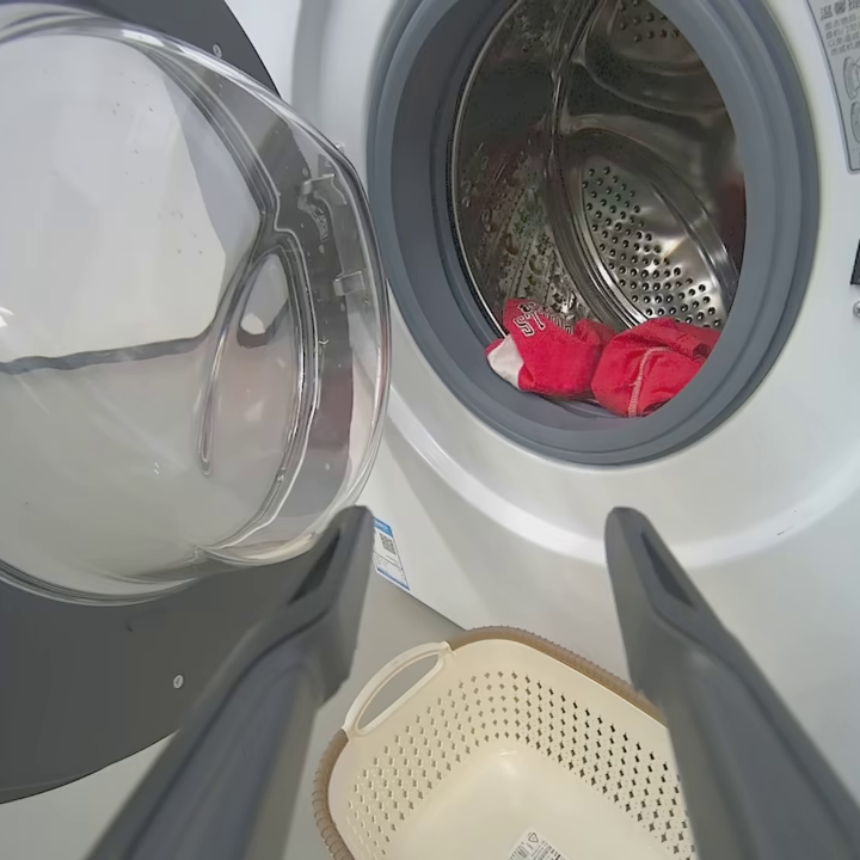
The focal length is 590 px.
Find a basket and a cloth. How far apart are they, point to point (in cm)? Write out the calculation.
Basket: pixel (510, 766), depth ≈ 53.0 cm
Cloth: pixel (542, 356), depth ≈ 48.8 cm
Offset in the image plane ≈ 36.8 cm
Depth offset = 53.0 − 48.8 = 4.2 cm
Straight-line distance = √(offset in the image plane² + depth offset²) = √(36.8² + 4.2²) = 37.0 cm
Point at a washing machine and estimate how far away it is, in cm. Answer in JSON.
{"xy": [855, 180], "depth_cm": 24.5}
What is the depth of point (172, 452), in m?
0.252
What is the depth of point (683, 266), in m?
0.644
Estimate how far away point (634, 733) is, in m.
0.441
